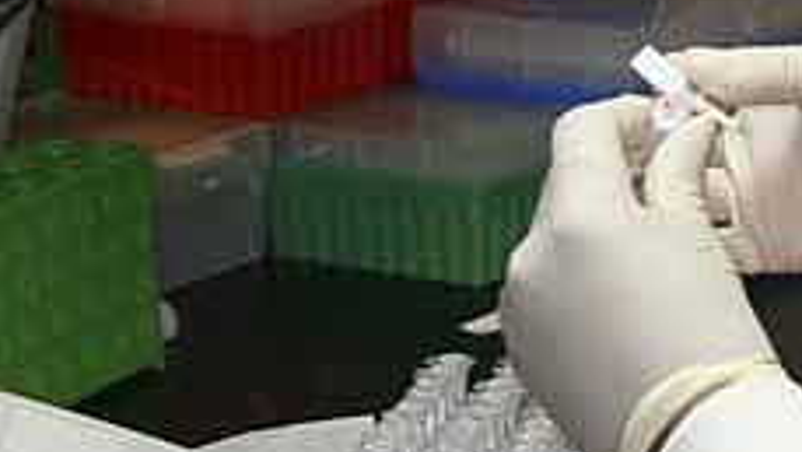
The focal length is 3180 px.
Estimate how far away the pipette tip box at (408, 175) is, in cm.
179.5
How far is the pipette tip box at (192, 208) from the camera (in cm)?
179.6
